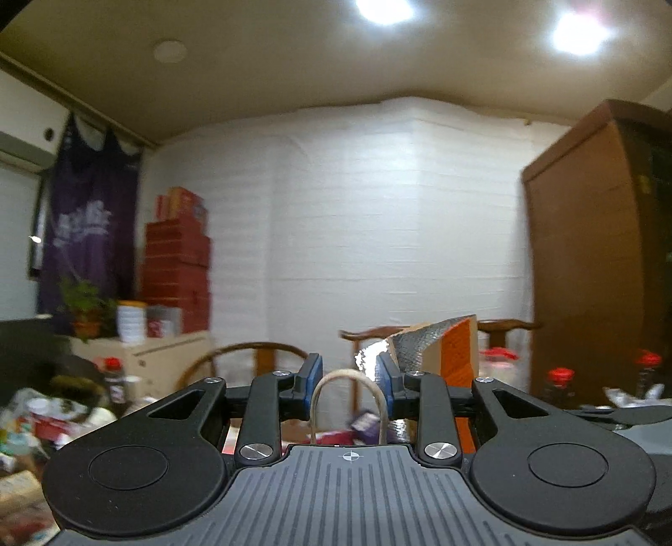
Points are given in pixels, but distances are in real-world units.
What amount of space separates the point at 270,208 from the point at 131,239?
885 millimetres

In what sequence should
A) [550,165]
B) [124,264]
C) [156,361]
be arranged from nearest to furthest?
[156,361] → [550,165] → [124,264]

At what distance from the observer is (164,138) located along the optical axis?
166.5 centimetres

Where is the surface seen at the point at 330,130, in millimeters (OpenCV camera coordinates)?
(-106, -849, 1601)

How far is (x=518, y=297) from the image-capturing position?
1509mm

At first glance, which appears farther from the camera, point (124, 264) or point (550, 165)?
point (124, 264)

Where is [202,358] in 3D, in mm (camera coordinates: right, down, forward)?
(-703, 354, 1359)

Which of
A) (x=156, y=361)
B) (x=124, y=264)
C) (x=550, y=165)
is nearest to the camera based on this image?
(x=156, y=361)

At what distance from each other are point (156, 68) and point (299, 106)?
0.86 meters

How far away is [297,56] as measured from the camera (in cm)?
115.9

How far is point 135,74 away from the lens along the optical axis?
99.2 cm

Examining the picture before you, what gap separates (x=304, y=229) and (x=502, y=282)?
1077mm

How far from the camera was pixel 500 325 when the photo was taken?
4.207ft

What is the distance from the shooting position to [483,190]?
153.7 cm

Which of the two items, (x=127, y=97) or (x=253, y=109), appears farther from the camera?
(x=253, y=109)

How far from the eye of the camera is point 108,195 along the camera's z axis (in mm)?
1329

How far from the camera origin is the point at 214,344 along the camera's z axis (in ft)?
5.10

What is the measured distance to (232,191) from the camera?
5.433ft

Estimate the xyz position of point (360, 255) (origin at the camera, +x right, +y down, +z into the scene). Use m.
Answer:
(0.055, -0.139, 1.544)

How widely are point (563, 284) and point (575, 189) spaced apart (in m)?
0.44

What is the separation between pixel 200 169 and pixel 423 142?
4.274 ft

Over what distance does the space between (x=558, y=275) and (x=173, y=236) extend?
184.7 centimetres

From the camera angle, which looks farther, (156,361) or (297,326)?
(297,326)
